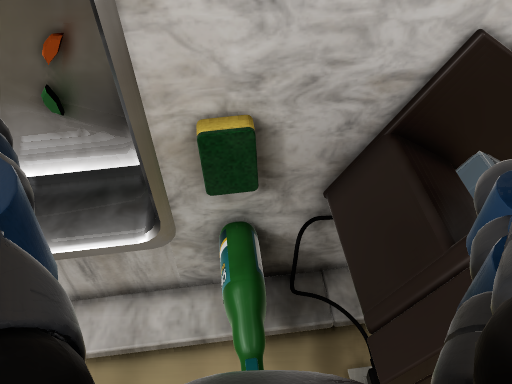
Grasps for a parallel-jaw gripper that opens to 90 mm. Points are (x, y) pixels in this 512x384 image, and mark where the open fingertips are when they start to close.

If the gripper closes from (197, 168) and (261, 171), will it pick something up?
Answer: Yes

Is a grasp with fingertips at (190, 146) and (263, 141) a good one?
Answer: Yes

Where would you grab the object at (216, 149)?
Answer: [[191, 155], [264, 147]]

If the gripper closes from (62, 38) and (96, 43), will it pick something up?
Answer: No

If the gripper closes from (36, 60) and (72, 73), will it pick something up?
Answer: No

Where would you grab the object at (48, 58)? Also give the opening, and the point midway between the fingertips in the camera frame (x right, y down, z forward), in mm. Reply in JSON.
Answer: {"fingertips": [[37, 35], [67, 52]], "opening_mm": 41, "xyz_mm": [-279, -203, 616]}

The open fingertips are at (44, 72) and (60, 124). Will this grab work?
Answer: Yes

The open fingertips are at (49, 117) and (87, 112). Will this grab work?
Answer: No

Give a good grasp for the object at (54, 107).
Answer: [[39, 101], [66, 98]]

